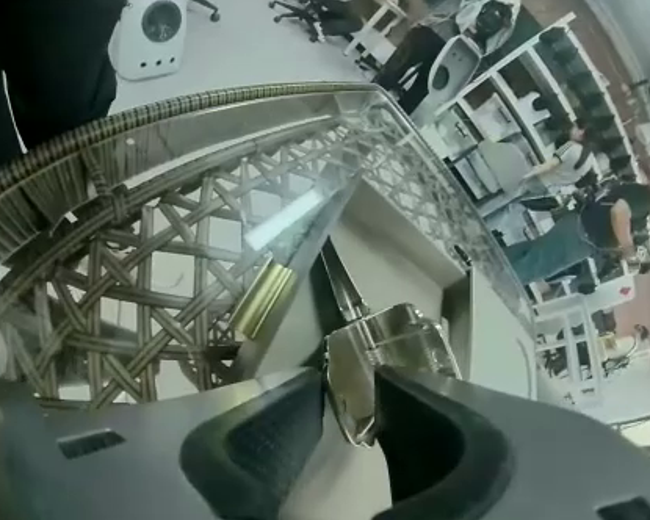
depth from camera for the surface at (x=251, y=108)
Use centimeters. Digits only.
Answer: 19.6
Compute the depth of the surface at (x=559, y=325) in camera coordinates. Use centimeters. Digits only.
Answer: 222.7
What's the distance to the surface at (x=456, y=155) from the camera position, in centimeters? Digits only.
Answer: 209.1
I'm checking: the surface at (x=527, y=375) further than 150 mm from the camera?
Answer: Yes.
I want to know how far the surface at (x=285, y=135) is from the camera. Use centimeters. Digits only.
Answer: 21.7
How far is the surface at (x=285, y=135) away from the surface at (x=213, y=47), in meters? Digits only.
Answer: 1.603
